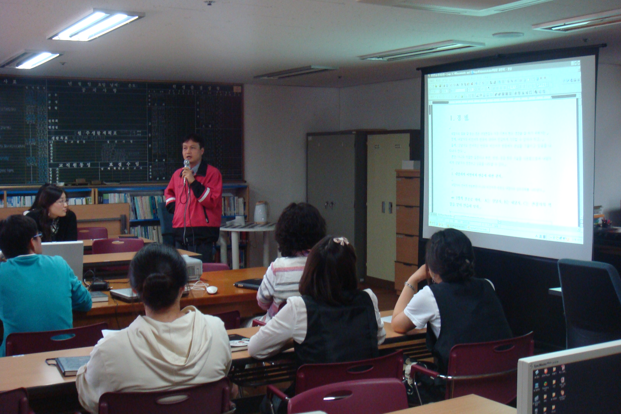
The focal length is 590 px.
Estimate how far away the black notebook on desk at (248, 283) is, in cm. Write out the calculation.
Edges: (233, 284), (260, 284)
Actual size ≈ 17.6 cm
Size in pixels = 260 - 233 = 27 px
Distance from the camera = focal length × actual size / size in pixels = 590 × 17.6 / 27 = 384.6 cm
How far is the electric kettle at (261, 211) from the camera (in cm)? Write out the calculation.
Edges: (261, 200), (260, 222)
Actual size ≈ 28.7 cm
Size in pixels = √((261 - 260)² + (222 - 200)²) = 22 px
Distance from the camera = focal length × actual size / size in pixels = 590 × 28.7 / 22 = 769.7 cm
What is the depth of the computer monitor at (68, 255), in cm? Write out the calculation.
Edges: (42, 253), (83, 253)
Actual size ≈ 24.9 cm
Size in pixels = 83 - 42 = 41 px
Distance from the camera = focal length × actual size / size in pixels = 590 × 24.9 / 41 = 358.3 cm
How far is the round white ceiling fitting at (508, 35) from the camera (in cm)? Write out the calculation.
Edges: (491, 34), (524, 34)
Actual size ≈ 26.1 cm
Size in pixels = 524 - 491 = 33 px
Distance from the camera = focal length × actual size / size in pixels = 590 × 26.1 / 33 = 466.6 cm
